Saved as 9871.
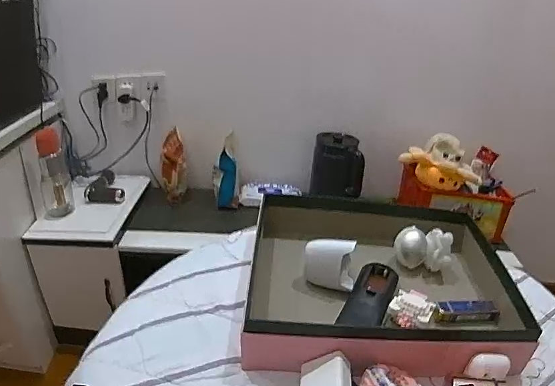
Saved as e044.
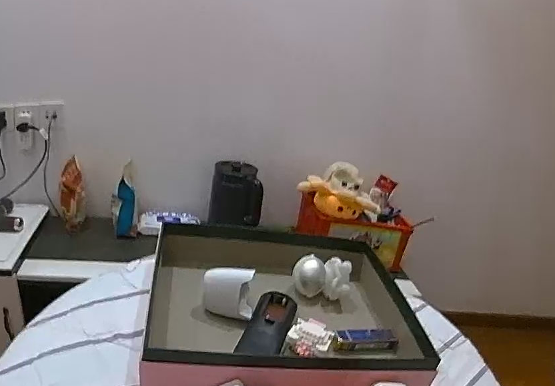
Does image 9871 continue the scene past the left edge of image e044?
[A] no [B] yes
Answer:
B
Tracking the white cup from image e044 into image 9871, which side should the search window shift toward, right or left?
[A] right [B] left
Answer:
A
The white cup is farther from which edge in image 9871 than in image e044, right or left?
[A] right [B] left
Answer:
B
